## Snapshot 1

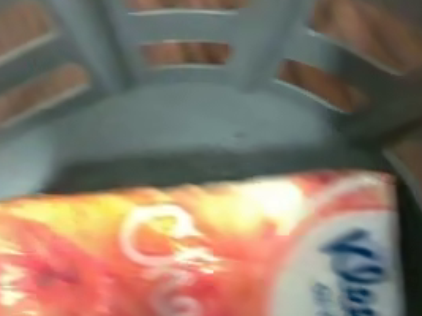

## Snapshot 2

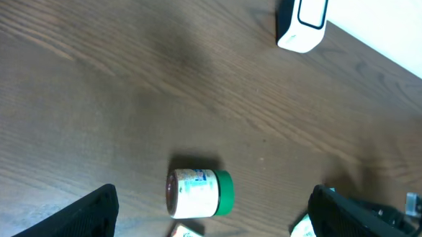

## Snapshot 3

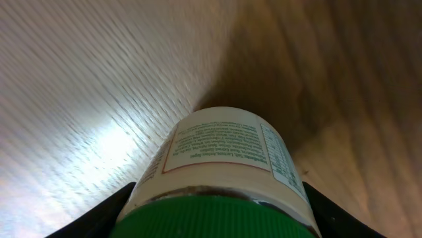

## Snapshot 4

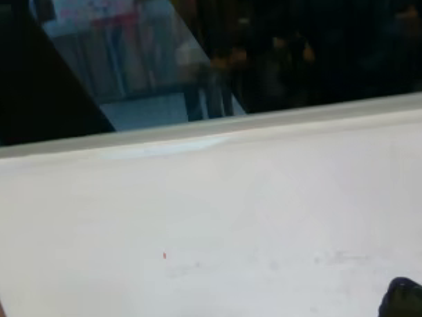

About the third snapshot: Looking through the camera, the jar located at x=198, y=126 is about 9.0 cm away.
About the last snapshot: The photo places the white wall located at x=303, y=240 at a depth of 70.8 cm.
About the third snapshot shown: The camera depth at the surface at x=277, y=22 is 10.7 cm.
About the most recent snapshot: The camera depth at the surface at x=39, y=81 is 74.6 cm.
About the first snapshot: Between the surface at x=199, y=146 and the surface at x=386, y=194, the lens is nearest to the surface at x=386, y=194.
